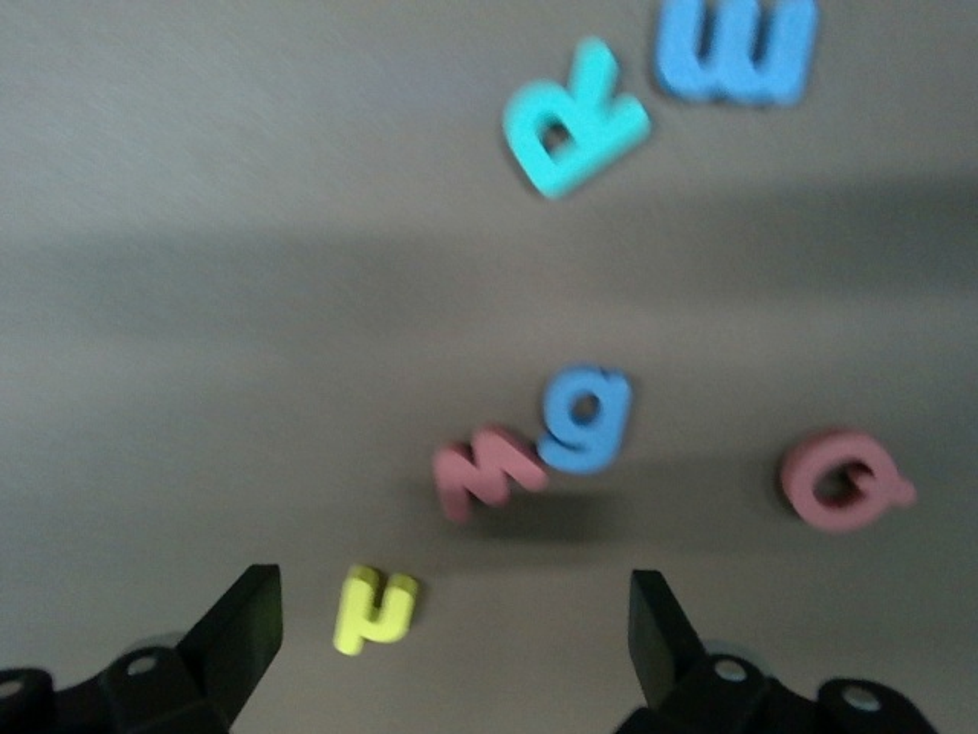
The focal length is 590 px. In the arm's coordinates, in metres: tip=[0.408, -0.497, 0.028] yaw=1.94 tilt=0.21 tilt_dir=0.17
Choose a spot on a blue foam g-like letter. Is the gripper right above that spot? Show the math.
Blue foam g-like letter: at (578, 444)
Spot straight below the gripper: (468, 522)
Offset right in the picture ~ 0.036 m
Offset up in the picture ~ 0.031 m
Picture right, in the arm's axes = (cos(yaw), sin(yaw)) = (cos(1.94), sin(1.94)) = (-0.361, 0.933)
Picture up, in the arm's axes = (-sin(yaw), cos(yaw)) = (-0.933, -0.361)
Move = offset right * picture right + offset up * picture up = 0.036 * (-0.361, 0.933) + 0.031 * (-0.933, -0.361) = (-0.042, 0.022) m
Goal = tip + move = (0.408, -0.497) + (-0.042, 0.022) = (0.366, -0.475) m
Length of the move = sqrt((-0.042)**2 + 0.022**2) = 0.047 m
Lined up (within 0.02 m)? 0.047 >= 0.02, so no
